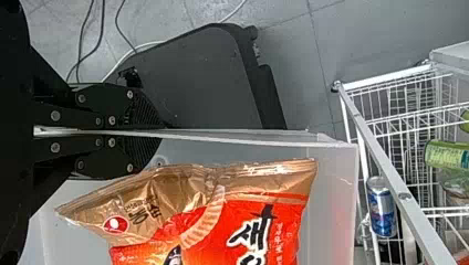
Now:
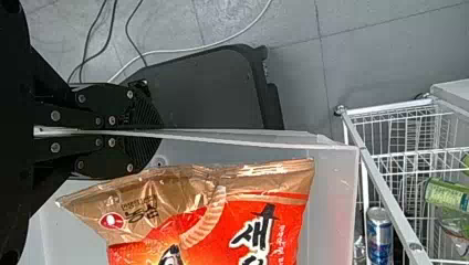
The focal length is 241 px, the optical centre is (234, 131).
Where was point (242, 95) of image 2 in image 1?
[232, 73]
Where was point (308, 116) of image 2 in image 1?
[305, 95]
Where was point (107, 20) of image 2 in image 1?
[98, 16]
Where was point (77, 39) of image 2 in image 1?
[71, 38]
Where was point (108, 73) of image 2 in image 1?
[104, 69]
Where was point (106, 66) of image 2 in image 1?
[101, 63]
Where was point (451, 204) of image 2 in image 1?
[452, 163]
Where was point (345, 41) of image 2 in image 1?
[337, 13]
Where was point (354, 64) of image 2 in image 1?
[348, 37]
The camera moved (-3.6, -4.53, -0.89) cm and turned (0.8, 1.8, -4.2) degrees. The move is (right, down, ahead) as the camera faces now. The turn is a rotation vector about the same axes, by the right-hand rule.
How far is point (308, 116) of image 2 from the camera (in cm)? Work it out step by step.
Same point in image 1: (305, 95)
Lens distortion: small
With the camera's turn undone = (305, 95) rotated by (-0.8, -1.8, 4.2) degrees = (299, 104)
Disparity in y = 104 - 116 = -12 px
Pixels from centre = 104 - 131 = -27 px
Depth = (focal length · move down - pixels from centre · move ahead) / disparity = (241 · (-4.53) - (-27) · (-0.89)) / (-12) = (-1091.73 - 24.03) / (-12) = -1115.76 / (-12) = 93.0 cm
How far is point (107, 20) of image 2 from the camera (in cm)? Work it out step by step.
Same point in image 1: (98, 16)
Lens distortion: small
With the camera's turn undone = (98, 16) rotated by (-0.8, -1.8, 4.2) degrees = (98, 8)
Disparity in y = 8 - 20 = -12 px
Pixels from centre = 8 - 131 = -123 px
Depth = (focal length · move down - pixels from centre · move ahead) / disparity = (241 · (-4.53) - (-123) · (-0.89)) / (-12) = (-1091.73 - 109.47) / (-12) = -1201.2 / (-12) = 100.1 cm
